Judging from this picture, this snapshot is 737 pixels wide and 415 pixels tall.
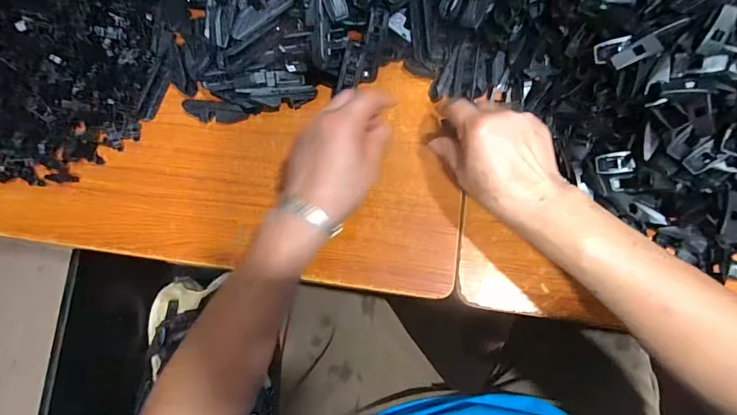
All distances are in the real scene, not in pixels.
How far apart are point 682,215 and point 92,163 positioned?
60.5 cm

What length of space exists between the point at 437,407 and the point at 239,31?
43.3cm

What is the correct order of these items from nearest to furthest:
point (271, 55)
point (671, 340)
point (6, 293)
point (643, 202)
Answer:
point (671, 340)
point (643, 202)
point (271, 55)
point (6, 293)

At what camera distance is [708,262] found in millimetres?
357

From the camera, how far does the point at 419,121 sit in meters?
0.425

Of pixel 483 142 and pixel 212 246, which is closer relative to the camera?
pixel 483 142

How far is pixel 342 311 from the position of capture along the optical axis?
0.477 meters

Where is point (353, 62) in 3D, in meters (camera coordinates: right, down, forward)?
(-0.016, -0.154, 0.418)

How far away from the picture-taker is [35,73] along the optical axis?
17.14 inches

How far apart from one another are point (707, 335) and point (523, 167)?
157mm

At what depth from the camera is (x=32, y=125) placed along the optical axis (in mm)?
441

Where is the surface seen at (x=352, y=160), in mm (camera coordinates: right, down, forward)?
(-13, -37, 311)

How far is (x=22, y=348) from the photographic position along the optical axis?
1026 mm

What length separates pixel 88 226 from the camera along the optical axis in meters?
0.427

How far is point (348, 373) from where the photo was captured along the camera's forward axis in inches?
17.51

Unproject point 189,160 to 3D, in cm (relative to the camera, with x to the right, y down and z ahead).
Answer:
(-20.2, -5.3, 44.1)

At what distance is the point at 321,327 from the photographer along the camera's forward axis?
0.465 meters

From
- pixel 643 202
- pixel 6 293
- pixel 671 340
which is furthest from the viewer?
pixel 6 293

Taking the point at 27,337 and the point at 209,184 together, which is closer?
the point at 209,184

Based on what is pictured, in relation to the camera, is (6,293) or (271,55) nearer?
(271,55)

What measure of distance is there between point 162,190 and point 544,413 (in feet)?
1.484

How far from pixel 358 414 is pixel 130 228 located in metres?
0.314

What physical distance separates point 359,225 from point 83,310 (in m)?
0.662
